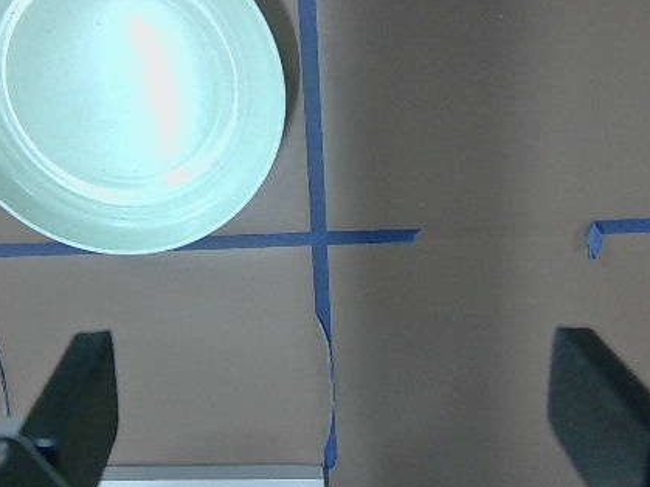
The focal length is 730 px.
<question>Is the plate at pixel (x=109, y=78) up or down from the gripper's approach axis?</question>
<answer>Up.</answer>
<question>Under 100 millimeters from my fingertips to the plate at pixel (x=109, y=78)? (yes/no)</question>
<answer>No.</answer>
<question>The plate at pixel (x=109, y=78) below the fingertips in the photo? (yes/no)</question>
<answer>No.</answer>
